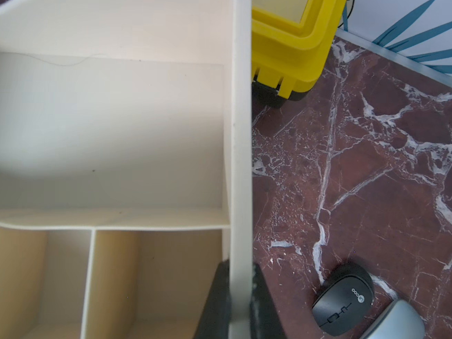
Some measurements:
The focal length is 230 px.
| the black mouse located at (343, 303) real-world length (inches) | 4 |
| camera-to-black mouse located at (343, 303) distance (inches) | 13 |
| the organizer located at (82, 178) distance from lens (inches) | 6 |
